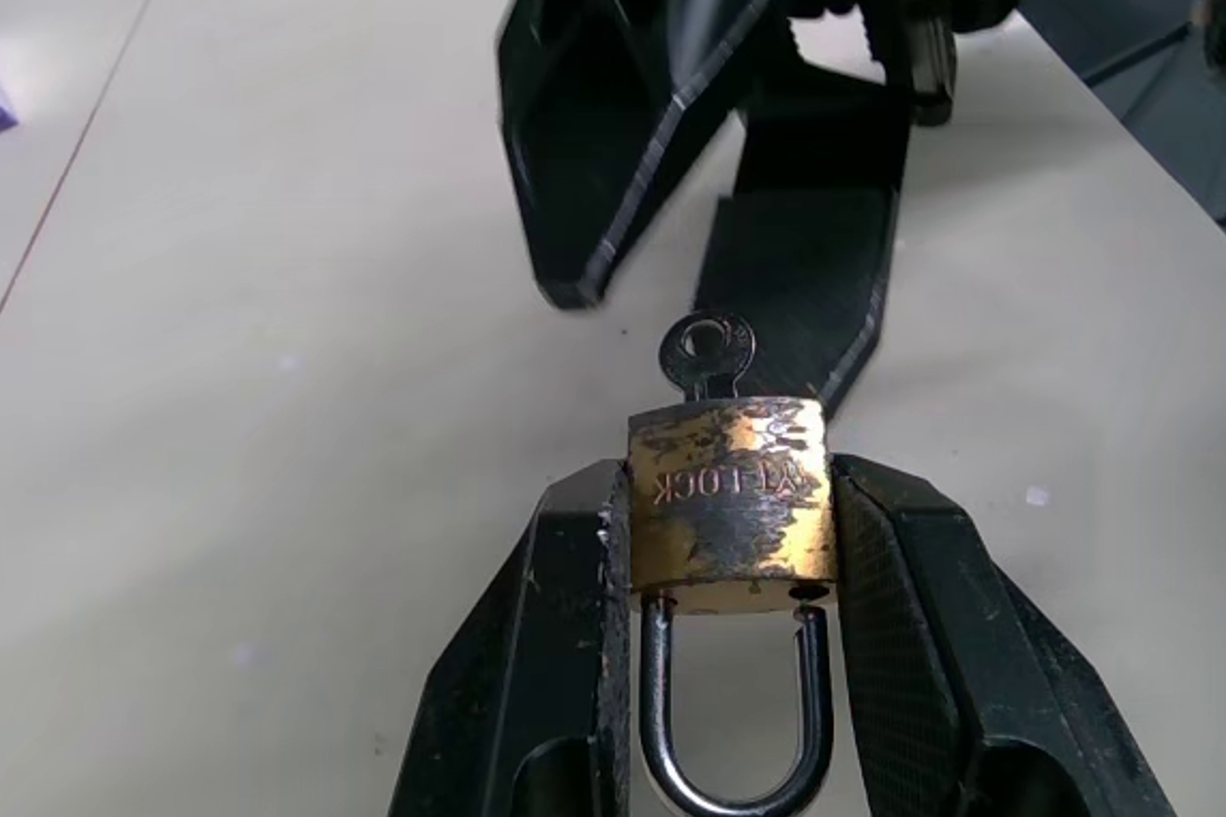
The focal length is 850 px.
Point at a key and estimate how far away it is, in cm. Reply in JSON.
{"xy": [708, 352], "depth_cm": 10.4}
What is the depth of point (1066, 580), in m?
0.172
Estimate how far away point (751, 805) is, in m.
0.083
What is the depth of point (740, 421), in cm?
9.6
